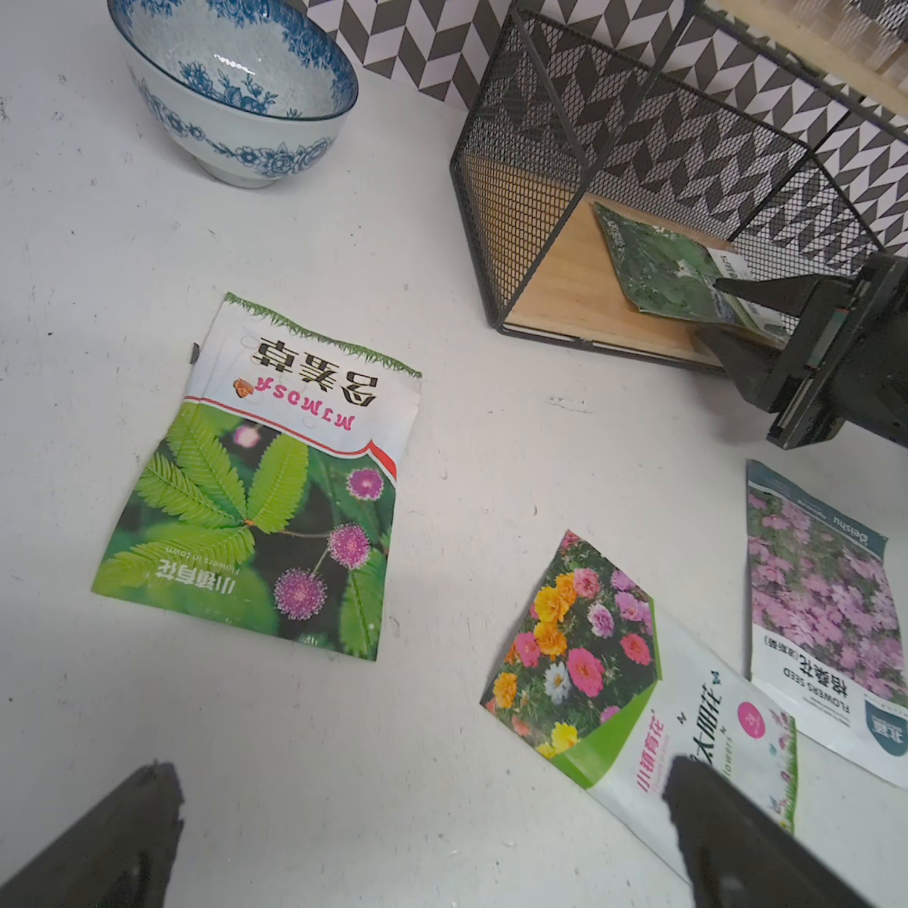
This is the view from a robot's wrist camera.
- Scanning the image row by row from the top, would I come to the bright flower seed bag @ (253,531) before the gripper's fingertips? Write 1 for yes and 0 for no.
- 1.
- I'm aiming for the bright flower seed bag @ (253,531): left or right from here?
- Left, judging by the image.
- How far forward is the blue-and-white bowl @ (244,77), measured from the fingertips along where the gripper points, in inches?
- 12.0 inches along the approach axis.
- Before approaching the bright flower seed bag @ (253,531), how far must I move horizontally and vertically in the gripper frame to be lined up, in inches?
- Go 2.1 inches to the left and 1.0 inches down.
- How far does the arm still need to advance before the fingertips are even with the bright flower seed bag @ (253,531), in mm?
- 112 millimeters from the fingertips.
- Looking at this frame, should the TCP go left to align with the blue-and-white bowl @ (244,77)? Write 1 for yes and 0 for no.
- 1
